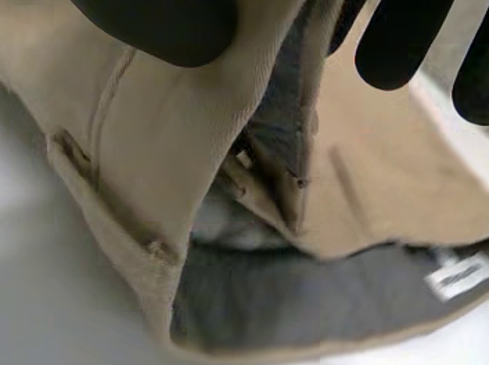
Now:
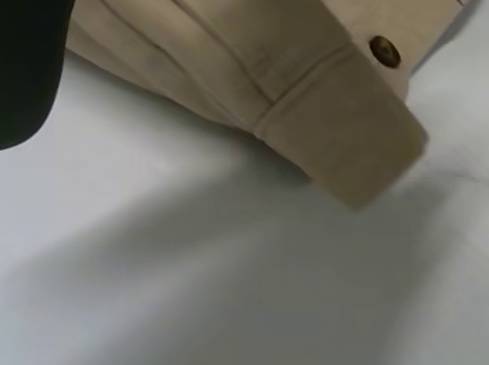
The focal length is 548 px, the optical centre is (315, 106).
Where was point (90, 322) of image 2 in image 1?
out of view
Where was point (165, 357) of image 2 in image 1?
out of view
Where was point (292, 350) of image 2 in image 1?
out of view
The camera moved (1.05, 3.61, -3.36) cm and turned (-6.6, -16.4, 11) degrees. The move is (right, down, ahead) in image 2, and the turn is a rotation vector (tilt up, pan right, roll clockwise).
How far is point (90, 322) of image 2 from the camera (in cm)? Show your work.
Match in image 1: out of view, so can't triangulate
Estimated depth ≈ 15.5 cm
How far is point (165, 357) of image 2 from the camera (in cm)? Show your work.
Match in image 1: out of view, so can't triangulate
Estimated depth ≈ 15.4 cm
